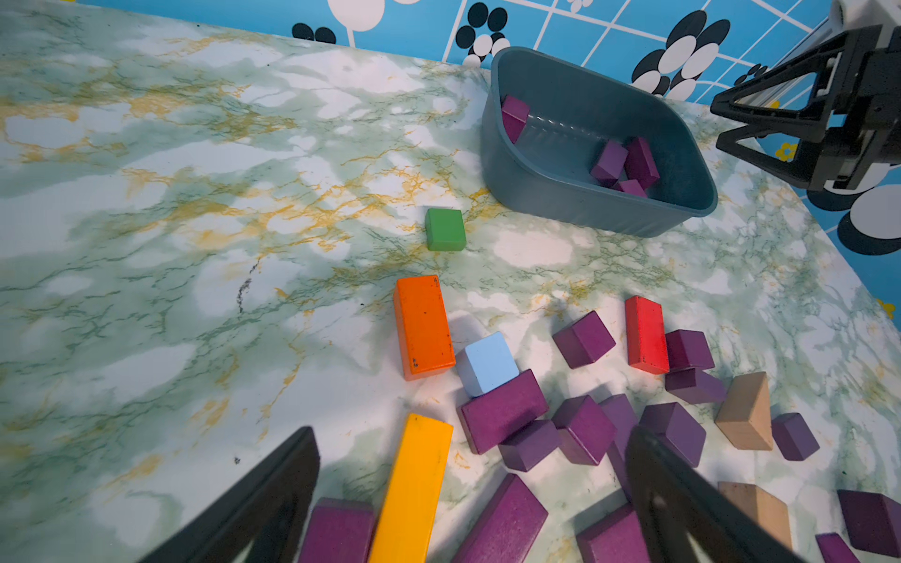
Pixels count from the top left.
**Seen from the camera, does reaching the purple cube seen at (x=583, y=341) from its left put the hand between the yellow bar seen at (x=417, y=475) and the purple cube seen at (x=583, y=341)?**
Yes.

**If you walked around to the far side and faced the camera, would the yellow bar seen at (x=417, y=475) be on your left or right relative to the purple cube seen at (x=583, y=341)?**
Right.

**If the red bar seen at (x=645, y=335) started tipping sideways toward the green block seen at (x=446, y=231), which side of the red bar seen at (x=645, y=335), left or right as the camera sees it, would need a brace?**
Left.

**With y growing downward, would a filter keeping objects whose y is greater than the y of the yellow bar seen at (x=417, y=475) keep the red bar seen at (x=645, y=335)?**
No.

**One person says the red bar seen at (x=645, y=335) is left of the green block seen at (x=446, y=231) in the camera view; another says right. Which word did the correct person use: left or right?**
Right.

